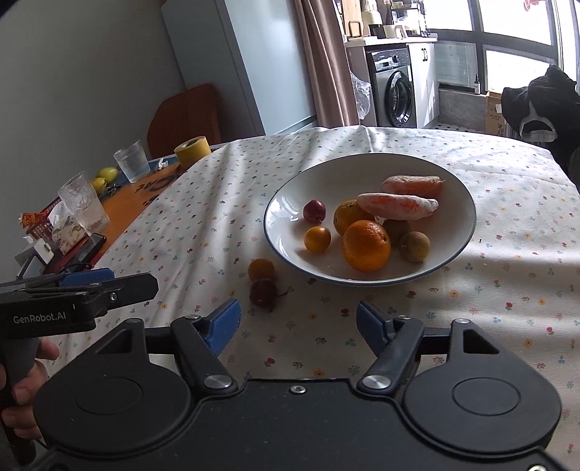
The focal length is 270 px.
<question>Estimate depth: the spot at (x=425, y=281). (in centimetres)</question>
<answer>approximately 20.6 centimeters</answer>
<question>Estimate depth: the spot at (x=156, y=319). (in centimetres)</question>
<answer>approximately 23.8 centimeters</answer>
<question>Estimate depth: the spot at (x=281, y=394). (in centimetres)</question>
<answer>approximately 5.4 centimeters</answer>
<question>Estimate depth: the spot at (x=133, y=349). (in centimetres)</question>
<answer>approximately 6.7 centimeters</answer>
